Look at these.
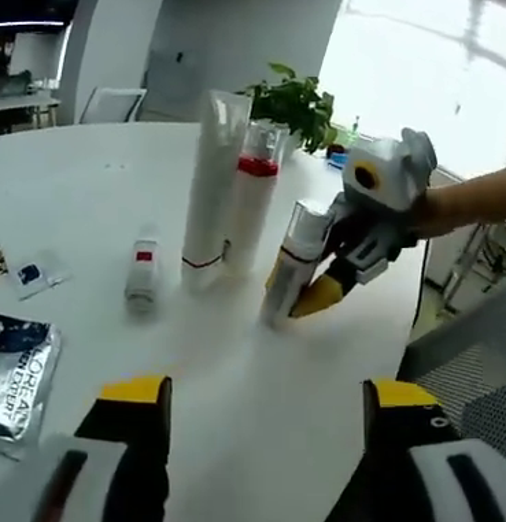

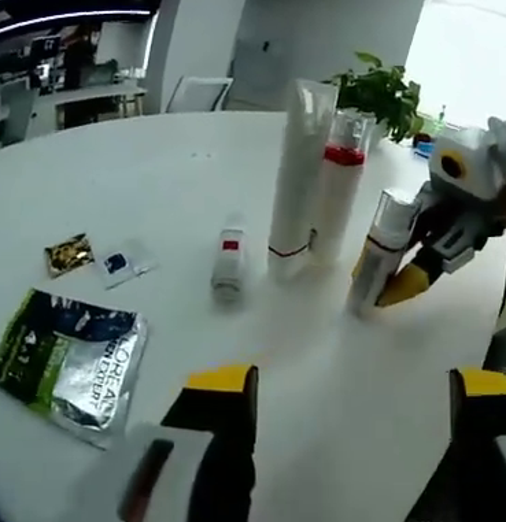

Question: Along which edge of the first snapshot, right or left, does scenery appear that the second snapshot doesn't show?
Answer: right

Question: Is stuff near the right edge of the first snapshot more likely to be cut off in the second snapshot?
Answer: yes

